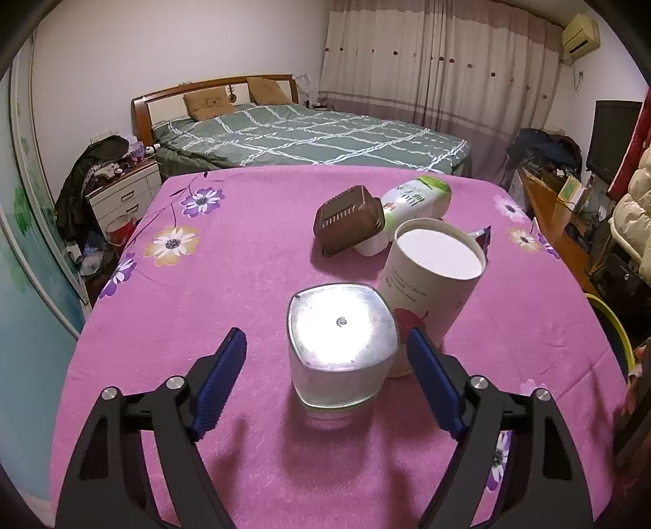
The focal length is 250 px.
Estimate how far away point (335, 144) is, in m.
1.197
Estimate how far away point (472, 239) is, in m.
0.126
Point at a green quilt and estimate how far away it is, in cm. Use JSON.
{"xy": [309, 134], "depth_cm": 139.5}
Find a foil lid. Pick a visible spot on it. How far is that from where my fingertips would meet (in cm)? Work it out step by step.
Where the fingertips would meet: at (322, 334), depth ≈ 13.1 cm
Foil lid: at (341, 346), depth ≈ 9.5 cm
Ahead = object depth - fingertip depth = 9.5 - 13.1 = -3.6 cm
Right of the fingertips ≈ 0.8 cm
Down from the fingertips ≈ -0.4 cm
Straight-line distance = √(ahead² + right² + down²) = √((-3.6)² + 0.8² + (-0.4)²) = 3.7 cm
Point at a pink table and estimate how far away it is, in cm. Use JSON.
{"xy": [203, 305], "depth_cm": 19.0}
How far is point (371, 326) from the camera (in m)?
0.101
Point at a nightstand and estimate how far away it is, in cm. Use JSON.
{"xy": [125, 195], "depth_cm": 126.8}
